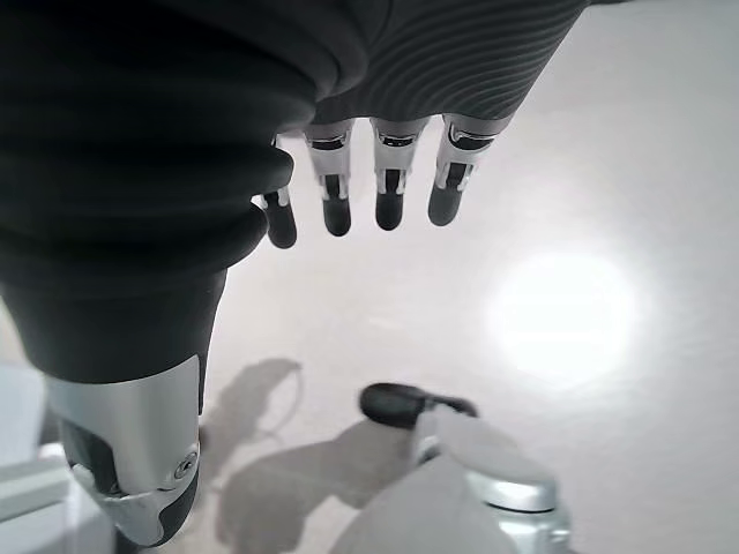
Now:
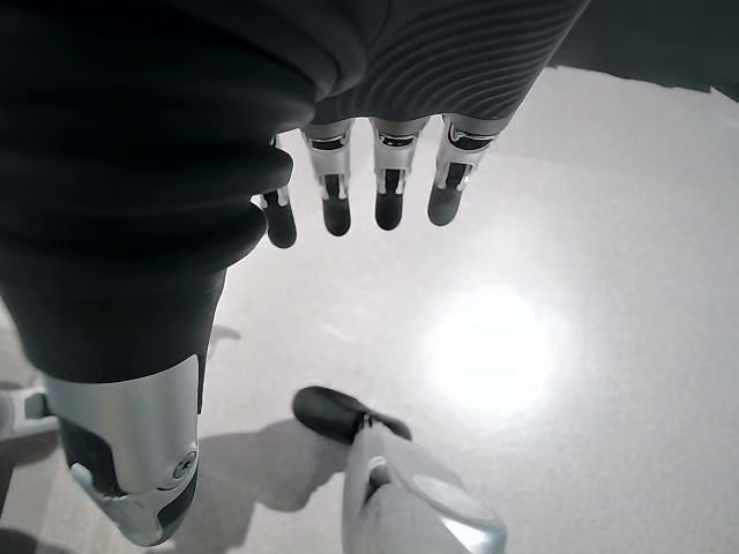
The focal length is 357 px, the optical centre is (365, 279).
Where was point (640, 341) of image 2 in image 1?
[698, 266]
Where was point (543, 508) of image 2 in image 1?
[631, 458]
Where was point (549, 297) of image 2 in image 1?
[586, 245]
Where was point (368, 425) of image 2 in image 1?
[429, 408]
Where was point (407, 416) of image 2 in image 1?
[469, 393]
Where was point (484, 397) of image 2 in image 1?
[542, 360]
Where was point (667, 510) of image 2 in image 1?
out of view
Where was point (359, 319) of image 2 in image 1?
[401, 311]
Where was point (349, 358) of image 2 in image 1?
[400, 350]
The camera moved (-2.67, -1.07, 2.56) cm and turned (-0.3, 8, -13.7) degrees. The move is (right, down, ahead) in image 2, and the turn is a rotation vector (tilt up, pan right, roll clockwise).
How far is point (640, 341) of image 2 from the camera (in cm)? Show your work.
In image 1: (698, 266)
Lens distortion: small
Corrected for the turn = (698, 266) rotated by (0.3, -8, 13.7) degrees = (610, 331)
Parallax in x = 610 - 640 = -30 px
Pixels from centre = 610 - 365 = 245 px
Depth = (focal length × move right - pixels from centre × move ahead) / parallax = (357 × (-2.67) - 245 × 2.56) / (-30) = (-953.19 - 627.2) / (-30) = -1580.39 / (-30) = 52.7 cm
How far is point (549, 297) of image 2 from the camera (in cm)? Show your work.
In image 1: (586, 245)
Lens distortion: small
Corrected for the turn = (586, 245) rotated by (0.3, -8, 13.7) degrees = (524, 289)
Parallax in x = 524 - 549 = -25 px
Pixels from centre = 524 - 365 = 159 px
Depth = (focal length × move right - pixels from centre × move ahead) / parallax = (357 × (-2.67) - 159 × 2.56) / (-25) = (-953.19 - 407.04) / (-25) = -1360.23 / (-25) = 54.4 cm
